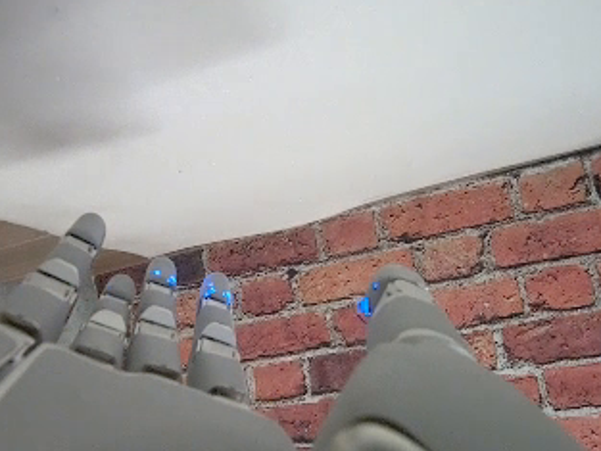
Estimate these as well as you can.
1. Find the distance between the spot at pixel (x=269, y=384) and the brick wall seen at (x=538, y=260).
44.6 centimeters
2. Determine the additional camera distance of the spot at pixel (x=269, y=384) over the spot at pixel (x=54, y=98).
53.7 centimeters
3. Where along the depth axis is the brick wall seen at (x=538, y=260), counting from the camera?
74.4 centimeters
